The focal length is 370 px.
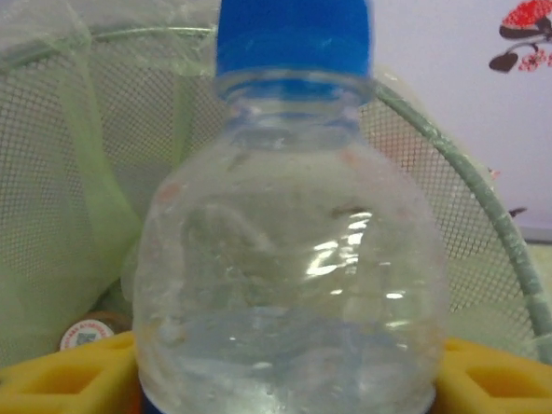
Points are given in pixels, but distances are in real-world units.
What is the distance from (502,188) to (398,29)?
330 mm

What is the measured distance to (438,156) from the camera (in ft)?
0.632

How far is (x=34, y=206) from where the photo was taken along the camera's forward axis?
0.194 meters

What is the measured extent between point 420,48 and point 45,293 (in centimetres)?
32.4

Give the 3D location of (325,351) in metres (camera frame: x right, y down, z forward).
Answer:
(0.008, 0.022, 0.056)

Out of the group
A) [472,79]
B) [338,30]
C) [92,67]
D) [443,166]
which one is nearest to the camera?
[338,30]

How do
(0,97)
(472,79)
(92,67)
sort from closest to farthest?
(0,97) → (92,67) → (472,79)

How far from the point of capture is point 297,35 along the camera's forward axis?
6.8 cm

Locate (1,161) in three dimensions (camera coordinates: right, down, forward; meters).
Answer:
(-0.119, -0.020, 0.158)

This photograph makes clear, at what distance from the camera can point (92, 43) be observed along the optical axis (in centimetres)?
15.6

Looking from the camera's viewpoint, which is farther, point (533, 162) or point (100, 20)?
point (533, 162)

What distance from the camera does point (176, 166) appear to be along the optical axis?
25.8cm

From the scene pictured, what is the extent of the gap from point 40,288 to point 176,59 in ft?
0.553

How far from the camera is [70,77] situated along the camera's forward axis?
0.161 metres

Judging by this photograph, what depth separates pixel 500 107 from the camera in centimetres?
35.2

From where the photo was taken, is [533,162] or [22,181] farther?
[533,162]

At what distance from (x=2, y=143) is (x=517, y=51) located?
1.168 feet

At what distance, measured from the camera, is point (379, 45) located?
0.920 ft

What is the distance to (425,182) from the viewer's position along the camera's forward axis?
20.2 centimetres

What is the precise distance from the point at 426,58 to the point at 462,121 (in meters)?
0.104

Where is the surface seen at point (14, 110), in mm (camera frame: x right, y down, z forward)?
(-109, -40, 151)

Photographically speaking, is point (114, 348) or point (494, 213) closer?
point (114, 348)

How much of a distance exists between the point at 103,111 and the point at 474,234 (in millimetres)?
198
